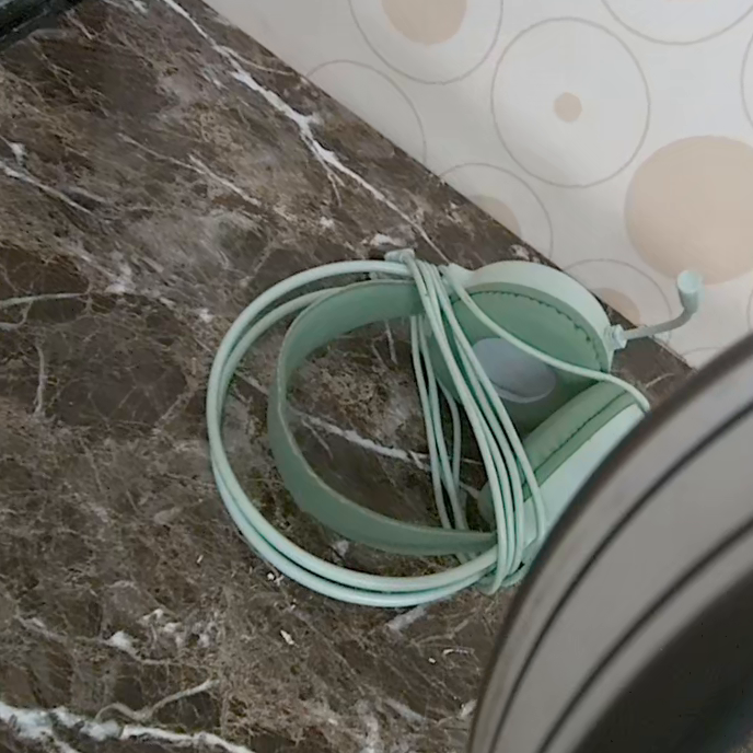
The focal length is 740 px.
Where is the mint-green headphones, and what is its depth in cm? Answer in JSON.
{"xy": [512, 345], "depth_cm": 38.3}
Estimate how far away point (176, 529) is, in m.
0.340
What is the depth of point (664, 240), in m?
0.515
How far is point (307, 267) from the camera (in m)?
0.439
